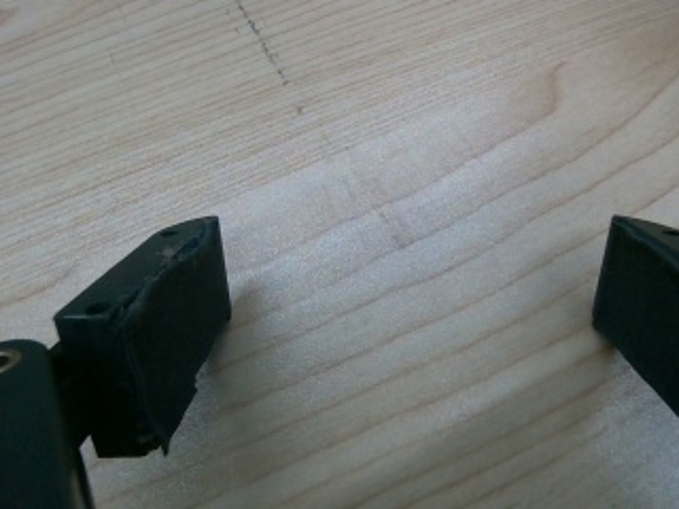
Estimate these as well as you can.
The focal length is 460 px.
The spot at column 654, row 62 farther than the spot at column 355, row 331 by?
a. 25 millimetres
b. 97 millimetres
c. 49 millimetres
-> a.
What depth does the camera see the spot at column 355, row 361 at?
a. 96 millimetres
b. 184 millimetres
-> a.
Check: the spot at column 71, row 41 nearer than 300 millimetres to camera?
a. Yes
b. No
-> a.
